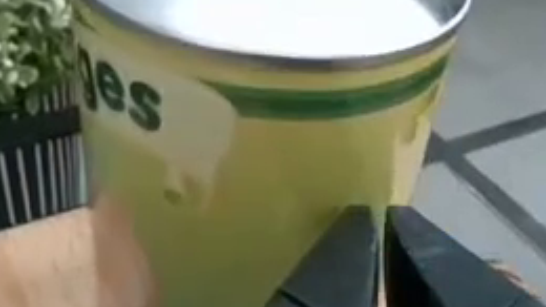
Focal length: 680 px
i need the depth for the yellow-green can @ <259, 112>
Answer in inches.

4.0 inches

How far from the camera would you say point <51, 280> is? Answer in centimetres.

18.3 centimetres

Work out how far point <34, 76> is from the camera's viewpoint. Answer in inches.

10.5 inches

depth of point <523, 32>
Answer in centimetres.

251.9 centimetres

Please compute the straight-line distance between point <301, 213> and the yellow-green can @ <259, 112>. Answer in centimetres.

2.1 centimetres

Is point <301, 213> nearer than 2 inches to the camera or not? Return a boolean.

false

